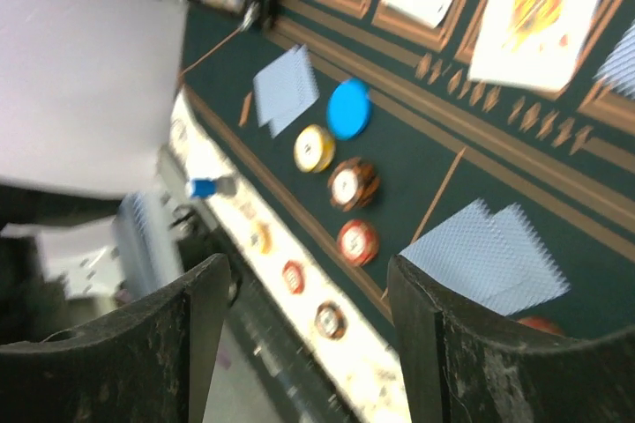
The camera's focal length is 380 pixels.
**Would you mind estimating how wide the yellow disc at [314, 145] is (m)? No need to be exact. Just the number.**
0.05

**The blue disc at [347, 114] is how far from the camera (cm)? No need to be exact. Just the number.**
35

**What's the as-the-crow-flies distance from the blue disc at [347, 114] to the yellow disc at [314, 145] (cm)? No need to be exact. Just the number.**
5

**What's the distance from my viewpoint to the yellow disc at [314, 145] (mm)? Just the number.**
378

